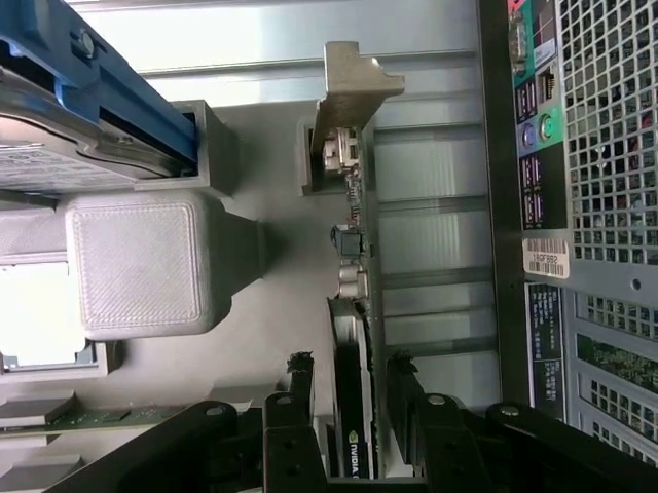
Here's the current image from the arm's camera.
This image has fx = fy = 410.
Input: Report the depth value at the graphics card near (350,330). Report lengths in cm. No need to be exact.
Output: 15
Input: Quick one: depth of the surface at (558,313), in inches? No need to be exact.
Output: 8
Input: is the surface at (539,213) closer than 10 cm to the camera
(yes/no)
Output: no
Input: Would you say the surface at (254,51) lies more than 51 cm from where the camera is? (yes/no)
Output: no
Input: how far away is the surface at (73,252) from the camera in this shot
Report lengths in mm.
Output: 77
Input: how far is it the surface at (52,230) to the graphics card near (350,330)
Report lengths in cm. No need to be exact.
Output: 17
